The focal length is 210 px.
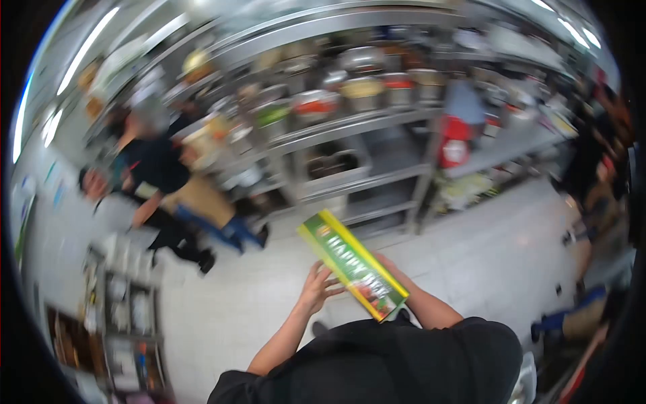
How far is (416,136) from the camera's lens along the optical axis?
0.92 metres

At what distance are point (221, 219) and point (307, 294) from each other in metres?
1.09

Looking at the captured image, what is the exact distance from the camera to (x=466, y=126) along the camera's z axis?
2.403 ft

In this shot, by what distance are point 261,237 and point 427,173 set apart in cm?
148.6

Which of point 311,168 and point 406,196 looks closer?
point 311,168

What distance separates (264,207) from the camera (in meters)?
1.83

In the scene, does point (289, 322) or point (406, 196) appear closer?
point (289, 322)

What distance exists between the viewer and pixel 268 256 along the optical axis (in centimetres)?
175.2

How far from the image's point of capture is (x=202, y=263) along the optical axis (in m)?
1.71

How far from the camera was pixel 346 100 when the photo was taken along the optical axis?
573 millimetres

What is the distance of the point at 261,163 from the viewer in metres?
1.32

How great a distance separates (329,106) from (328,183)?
326 mm

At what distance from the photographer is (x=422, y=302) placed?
42.2 cm

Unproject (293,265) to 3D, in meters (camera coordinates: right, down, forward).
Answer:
(-0.300, 0.638, 1.780)

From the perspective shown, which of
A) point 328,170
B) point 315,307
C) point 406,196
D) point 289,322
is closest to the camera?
point 289,322

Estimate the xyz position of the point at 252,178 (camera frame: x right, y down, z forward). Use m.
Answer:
(-0.516, -0.113, 1.373)

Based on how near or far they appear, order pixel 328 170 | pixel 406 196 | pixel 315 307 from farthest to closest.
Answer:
pixel 406 196
pixel 328 170
pixel 315 307

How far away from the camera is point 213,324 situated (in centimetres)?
140.0

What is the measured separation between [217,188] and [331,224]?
1010 mm

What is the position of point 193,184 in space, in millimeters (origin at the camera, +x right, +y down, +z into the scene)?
(-806, -62, 1070)

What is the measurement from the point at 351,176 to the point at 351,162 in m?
0.06

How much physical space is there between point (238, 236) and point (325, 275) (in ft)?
4.95
